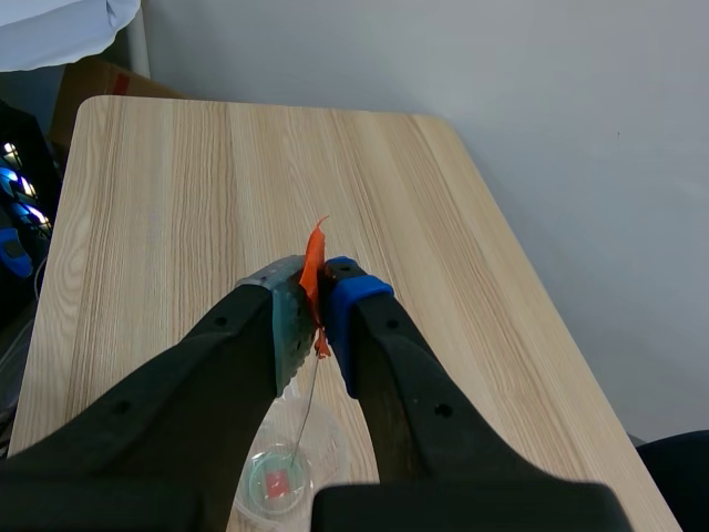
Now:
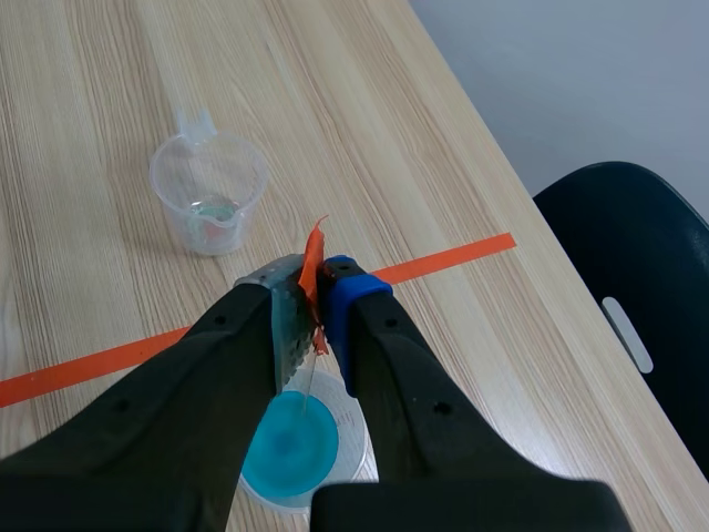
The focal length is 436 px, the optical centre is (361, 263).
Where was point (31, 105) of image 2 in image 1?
[117, 313]
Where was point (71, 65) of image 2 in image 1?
[164, 270]
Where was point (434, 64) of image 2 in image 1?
[526, 281]
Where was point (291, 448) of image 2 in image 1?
out of view
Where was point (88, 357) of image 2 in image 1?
out of view
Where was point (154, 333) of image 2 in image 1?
out of view
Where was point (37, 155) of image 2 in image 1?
[109, 373]
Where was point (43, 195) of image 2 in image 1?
hidden
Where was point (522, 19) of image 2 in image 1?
[611, 221]
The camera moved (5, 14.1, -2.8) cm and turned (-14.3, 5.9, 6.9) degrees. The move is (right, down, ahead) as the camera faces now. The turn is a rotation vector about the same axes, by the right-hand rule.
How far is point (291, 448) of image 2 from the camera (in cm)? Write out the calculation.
In image 1: out of view, so can't triangulate
Depth: about 36.0 cm
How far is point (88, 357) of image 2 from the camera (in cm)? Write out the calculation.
In image 1: out of view, so can't triangulate
Depth: about 35.7 cm
